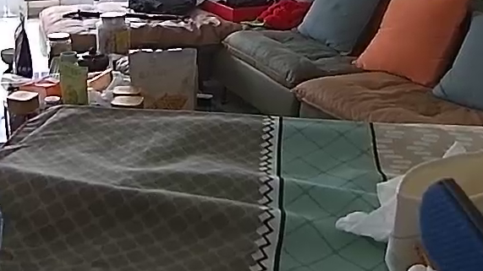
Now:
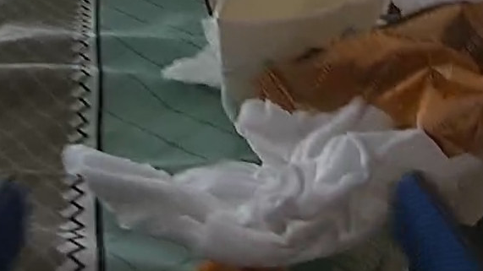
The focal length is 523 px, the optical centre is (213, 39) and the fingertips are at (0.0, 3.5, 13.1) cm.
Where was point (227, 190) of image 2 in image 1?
out of view
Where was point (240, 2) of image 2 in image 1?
[415, 180]
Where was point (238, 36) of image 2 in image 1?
[410, 209]
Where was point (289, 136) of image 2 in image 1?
out of view
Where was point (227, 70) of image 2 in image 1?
[397, 235]
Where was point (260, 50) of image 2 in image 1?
[424, 227]
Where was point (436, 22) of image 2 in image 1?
out of view
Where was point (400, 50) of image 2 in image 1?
out of view
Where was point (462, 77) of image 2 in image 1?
out of view
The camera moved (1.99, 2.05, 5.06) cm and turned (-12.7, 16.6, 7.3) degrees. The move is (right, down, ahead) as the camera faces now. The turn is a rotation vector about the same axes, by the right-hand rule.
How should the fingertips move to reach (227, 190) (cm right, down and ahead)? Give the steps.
Match in image 1: out of view, so can't triangulate
Depth ≈ 13.4 cm
Right of the camera = (x − centre x) × depth / focal length = (227 − 213) × 13.4 / 523 = 0.4 cm
Down from the camera = (y − centre y) × depth / focal length = (190 − 39) × 13.4 / 523 = 3.9 cm
Offset = (right, down, depth) − fingertips = (0.4, 3.9, 13.4) − (0.0, 3.5, 13.1) = (0.4, 0.4, 0.3) cm
Between the fingers? yes
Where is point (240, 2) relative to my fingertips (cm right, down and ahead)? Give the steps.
Match in image 1: (415, 180)
Lens distortion: too large to triangulate
Depth ≈ 21.1 cm
Right of the camera = (x − centre x) × depth / focal length = (240 − 213) × 21.1 / 523 = 1.1 cm
Down from the camera = (y − centre y) × depth / focal length = (2 − 39) × 21.1 / 523 = -1.5 cm
Offset = (right, down, depth) − fingertips = (1.1, -1.5, 21.1) − (0.0, 3.5, 13.1) = (1.1, -5.0, 8.0) cm
Between the fingers? no
